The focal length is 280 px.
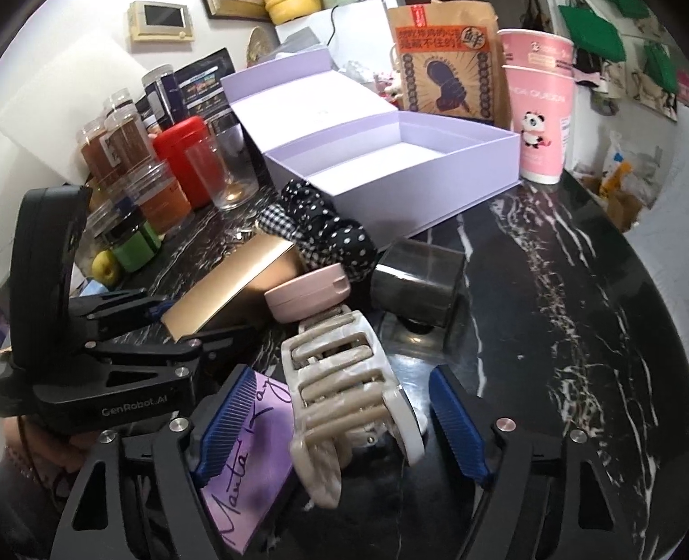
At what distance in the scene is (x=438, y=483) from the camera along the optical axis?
0.091 m

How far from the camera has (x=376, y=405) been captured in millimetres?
85

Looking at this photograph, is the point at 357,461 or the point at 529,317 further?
the point at 529,317

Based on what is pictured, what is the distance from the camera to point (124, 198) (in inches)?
12.56

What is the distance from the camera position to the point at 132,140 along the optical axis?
0.280 m

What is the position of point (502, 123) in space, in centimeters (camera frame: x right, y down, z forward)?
(21.6, -21.8, 28.9)

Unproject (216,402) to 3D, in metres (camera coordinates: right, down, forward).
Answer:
(-0.044, 0.042, 0.081)

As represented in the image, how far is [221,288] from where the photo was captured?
0.164m

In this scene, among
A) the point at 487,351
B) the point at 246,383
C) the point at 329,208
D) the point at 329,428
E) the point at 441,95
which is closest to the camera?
the point at 329,428

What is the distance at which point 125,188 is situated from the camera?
309 mm

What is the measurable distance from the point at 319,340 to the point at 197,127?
1.395 ft

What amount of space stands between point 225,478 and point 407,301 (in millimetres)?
129

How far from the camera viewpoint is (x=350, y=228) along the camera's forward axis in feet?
0.530

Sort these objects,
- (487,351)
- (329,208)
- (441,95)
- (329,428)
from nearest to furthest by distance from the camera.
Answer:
(329,428), (487,351), (329,208), (441,95)

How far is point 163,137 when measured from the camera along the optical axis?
1.062ft

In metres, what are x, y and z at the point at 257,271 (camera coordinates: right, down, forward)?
(-0.054, -0.005, 0.167)

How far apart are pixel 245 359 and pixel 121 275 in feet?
1.036

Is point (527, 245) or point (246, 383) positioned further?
point (527, 245)

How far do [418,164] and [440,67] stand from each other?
0.251 metres

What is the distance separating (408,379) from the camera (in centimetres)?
13.4

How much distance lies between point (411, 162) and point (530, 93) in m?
0.183

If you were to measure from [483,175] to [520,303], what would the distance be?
134mm

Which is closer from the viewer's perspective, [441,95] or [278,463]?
[278,463]
